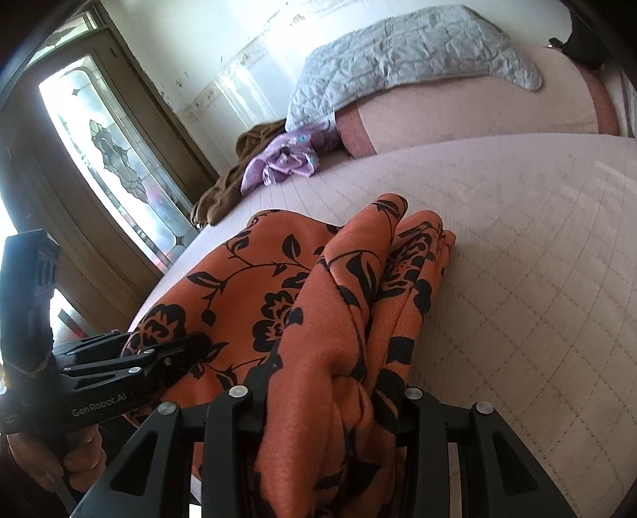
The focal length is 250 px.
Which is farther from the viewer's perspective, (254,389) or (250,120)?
(250,120)

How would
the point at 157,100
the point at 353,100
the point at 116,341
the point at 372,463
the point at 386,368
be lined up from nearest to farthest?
the point at 372,463
the point at 386,368
the point at 116,341
the point at 353,100
the point at 157,100

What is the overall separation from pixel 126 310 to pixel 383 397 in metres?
1.107

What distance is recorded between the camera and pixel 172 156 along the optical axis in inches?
36.52

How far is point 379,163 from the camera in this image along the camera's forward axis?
0.444 metres

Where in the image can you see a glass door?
[111,167]

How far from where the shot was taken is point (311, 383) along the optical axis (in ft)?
0.229

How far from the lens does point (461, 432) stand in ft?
0.206

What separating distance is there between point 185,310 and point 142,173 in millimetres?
1123

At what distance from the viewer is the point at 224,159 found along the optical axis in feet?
3.770

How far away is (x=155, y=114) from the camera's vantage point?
80.3 centimetres

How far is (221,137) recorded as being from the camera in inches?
40.58

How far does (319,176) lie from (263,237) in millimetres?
404

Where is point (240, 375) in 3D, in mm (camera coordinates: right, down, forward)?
(-49, 56, 133)

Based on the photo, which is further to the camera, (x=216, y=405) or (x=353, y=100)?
(x=353, y=100)

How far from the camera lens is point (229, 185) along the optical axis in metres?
0.711

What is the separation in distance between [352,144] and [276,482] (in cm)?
65.9

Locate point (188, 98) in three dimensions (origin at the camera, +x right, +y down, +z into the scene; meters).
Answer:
(-0.702, -0.955, 0.868)
